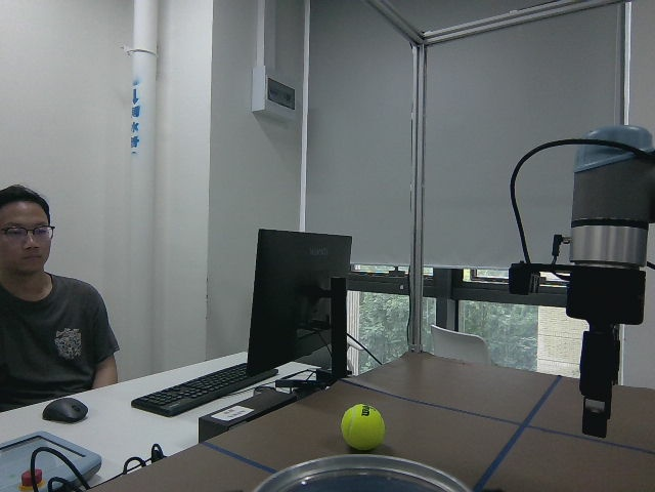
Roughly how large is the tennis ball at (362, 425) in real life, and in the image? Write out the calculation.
Actual size ≈ 6.7 cm
Edge pixels: (352, 406), (373, 447)
Size in pixels = √((373 − 352)² + (447 − 406)²) = 46 px
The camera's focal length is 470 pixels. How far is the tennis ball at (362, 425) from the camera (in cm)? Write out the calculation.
Depth = focal length × actual size ÷ size in pixels = 470 × 6.7 ÷ 46 = 68.5 cm
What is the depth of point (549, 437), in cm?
80.0
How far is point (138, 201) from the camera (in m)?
2.452
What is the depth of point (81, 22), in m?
2.354
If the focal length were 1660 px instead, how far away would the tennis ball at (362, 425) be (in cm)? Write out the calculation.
Depth = focal length × actual size ÷ size in pixels = 1660 × 6.7 ÷ 46 = 241.8 cm
